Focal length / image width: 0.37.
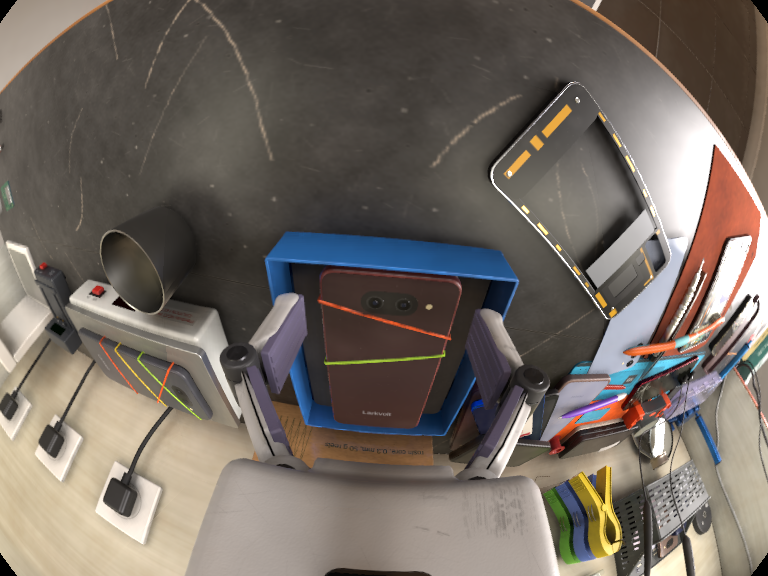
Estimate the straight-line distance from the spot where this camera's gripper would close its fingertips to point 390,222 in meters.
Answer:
0.057

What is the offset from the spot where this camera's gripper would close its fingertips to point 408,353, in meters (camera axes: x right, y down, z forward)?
(0.013, 0.021, 0.033)

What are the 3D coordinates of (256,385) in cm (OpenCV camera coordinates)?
(-4.1, 3.2, 8.1)

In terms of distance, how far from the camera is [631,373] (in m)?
0.227

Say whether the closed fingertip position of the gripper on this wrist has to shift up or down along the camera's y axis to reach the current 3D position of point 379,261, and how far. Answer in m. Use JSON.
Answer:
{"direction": "up", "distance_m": 0.032}

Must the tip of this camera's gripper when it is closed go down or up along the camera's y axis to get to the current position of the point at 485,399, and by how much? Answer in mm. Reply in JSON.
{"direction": "down", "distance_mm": 27}

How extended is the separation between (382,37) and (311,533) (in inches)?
6.67

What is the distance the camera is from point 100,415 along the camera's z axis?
0.748 feet

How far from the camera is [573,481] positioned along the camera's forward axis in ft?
0.754

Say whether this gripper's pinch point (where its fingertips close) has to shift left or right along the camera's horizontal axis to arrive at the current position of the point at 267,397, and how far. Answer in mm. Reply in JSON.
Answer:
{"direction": "left", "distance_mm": 38}

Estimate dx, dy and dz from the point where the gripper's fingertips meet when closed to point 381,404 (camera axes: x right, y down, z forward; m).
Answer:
(-0.004, 0.071, 0.069)

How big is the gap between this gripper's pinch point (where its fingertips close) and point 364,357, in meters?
0.047

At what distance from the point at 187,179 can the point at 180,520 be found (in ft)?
1.148

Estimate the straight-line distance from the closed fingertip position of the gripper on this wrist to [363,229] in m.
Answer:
0.056

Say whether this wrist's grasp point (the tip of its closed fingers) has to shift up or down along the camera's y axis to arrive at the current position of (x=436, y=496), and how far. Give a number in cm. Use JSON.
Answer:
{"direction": "down", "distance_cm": 2.1}

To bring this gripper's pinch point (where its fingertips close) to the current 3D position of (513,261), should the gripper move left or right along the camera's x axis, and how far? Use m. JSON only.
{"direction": "right", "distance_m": 0.077}

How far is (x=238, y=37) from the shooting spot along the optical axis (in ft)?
0.290

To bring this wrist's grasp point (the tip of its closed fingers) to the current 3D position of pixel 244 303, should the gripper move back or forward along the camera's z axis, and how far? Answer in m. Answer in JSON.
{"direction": "forward", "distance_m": 0.053}

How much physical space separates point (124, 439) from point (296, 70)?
17.82 inches

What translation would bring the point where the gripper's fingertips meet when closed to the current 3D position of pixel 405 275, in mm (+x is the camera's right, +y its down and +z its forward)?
(9, -26, 3)
